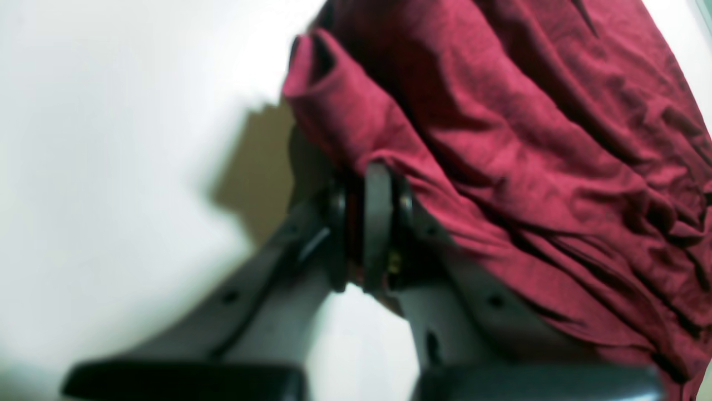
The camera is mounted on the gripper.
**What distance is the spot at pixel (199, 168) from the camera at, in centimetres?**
11.2 cm

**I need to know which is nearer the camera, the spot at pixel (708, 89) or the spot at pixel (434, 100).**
the spot at pixel (434, 100)

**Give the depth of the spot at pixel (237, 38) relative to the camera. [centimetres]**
11.9 cm

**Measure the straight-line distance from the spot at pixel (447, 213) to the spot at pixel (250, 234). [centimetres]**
8.9 cm

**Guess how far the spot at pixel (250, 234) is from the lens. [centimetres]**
11.9 cm

